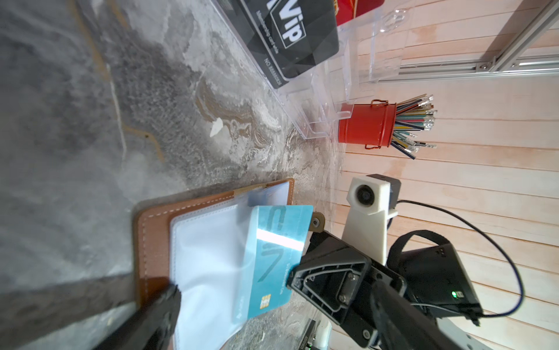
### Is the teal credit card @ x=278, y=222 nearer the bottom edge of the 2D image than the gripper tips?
No.

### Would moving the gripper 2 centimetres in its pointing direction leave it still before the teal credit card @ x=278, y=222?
Yes.

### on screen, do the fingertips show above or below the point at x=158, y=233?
Below.

